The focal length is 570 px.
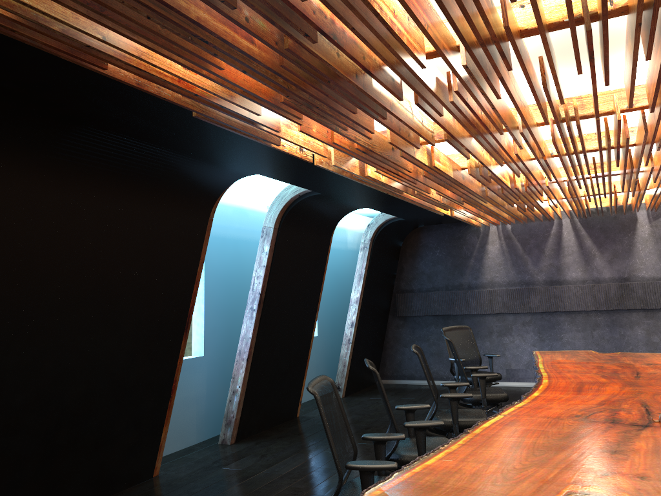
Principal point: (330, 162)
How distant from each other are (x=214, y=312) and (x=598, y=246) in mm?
6799

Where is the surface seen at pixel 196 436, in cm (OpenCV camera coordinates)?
(-171, 349, 723)

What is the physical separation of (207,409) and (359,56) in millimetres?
6181

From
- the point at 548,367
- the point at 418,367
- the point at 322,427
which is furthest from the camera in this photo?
the point at 418,367

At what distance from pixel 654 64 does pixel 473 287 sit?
814 cm

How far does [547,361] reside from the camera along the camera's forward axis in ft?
23.5

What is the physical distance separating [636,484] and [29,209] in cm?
422

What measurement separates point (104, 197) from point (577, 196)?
5971 mm

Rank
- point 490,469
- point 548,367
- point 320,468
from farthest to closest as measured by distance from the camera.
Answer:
point 548,367
point 320,468
point 490,469

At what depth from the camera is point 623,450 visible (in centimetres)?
319

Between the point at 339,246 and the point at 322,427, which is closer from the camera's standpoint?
the point at 322,427

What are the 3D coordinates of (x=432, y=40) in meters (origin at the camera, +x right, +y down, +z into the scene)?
(0.49, -0.59, 2.73)

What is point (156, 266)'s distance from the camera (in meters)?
5.54

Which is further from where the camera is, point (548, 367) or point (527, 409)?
point (548, 367)

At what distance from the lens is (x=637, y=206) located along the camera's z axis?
944cm

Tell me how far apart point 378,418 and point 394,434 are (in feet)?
15.6

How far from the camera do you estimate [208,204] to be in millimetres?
6071

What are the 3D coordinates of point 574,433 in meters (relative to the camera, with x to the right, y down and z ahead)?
(1.56, 1.73, 3.63)

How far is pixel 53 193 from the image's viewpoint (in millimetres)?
4450

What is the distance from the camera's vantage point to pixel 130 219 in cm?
517

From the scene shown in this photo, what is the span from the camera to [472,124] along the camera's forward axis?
413 cm

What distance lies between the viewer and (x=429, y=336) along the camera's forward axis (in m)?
11.1

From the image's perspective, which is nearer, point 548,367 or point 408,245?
point 548,367
